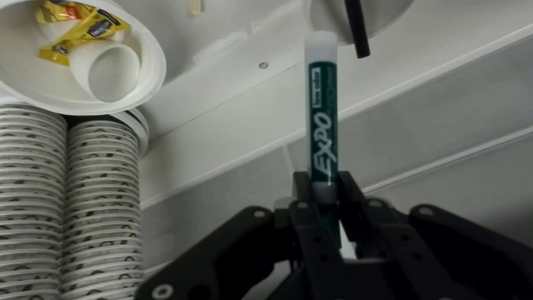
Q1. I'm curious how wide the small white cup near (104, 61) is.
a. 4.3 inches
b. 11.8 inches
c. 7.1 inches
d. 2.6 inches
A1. d

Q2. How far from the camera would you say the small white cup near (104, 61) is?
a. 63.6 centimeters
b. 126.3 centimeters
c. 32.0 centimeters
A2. c

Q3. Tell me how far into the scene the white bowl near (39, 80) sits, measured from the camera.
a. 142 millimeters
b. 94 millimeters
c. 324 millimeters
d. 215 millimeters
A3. c

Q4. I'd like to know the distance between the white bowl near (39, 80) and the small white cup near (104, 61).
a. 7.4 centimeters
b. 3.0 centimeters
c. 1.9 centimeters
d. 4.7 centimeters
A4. a

